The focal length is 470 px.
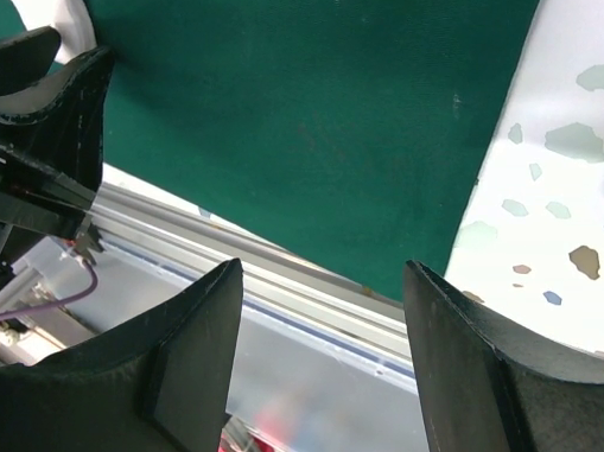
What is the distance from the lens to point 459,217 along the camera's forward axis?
0.203 m

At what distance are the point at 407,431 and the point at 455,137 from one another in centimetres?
33.6

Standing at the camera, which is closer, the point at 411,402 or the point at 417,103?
the point at 417,103

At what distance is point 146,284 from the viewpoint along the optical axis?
0.537 m

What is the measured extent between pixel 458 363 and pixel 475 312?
0.57 inches

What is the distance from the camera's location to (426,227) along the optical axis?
218 millimetres

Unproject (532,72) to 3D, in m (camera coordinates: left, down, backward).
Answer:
(-0.073, -0.048, -0.142)

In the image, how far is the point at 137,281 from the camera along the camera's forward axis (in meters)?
0.555

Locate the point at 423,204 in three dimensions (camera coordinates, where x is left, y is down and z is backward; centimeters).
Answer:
(-5.5, -1.0, -20.8)

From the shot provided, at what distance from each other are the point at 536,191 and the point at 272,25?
121 millimetres

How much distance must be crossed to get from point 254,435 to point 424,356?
860 mm

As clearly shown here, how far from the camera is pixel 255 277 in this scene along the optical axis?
37.2 centimetres

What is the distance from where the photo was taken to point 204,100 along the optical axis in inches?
9.49

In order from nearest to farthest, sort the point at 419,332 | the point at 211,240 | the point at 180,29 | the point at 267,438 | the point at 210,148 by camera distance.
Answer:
the point at 419,332
the point at 180,29
the point at 210,148
the point at 211,240
the point at 267,438

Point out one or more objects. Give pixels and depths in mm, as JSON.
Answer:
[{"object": "speckled tabletop", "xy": [603, 74], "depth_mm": 131}]

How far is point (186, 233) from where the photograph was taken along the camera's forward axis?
38.6 cm

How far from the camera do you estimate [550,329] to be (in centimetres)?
22.5

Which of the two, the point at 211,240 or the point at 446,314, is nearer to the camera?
the point at 446,314
